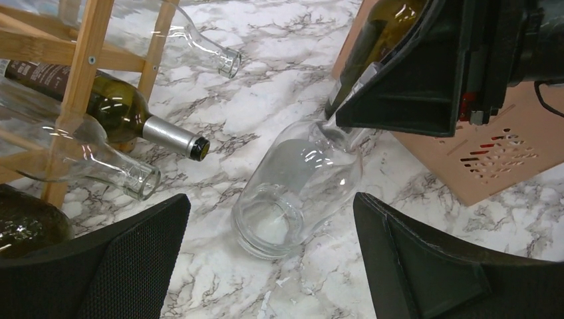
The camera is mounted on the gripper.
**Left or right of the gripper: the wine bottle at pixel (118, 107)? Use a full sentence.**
To bring the tool in line with the wine bottle at pixel (118, 107), nudge it left.

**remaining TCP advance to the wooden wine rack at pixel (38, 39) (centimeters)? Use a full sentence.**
Depth-wise, along the approach, the wooden wine rack at pixel (38, 39) lies in front of the fingers by 13 centimeters.

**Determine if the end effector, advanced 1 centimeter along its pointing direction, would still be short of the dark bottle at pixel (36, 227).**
yes

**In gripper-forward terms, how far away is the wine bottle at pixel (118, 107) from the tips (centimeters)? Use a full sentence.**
The axial distance from the jaws to the wine bottle at pixel (118, 107) is 16 centimeters.

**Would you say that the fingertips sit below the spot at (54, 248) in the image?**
No.

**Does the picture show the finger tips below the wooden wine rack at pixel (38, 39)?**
Yes.

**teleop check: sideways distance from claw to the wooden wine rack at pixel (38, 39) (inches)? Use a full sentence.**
The arm's lateral step to align the jaws with the wooden wine rack at pixel (38, 39) is 7 inches left.

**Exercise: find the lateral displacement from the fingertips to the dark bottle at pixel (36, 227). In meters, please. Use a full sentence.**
The left/right gap between the gripper fingers and the dark bottle at pixel (36, 227) measures 0.20 meters left.

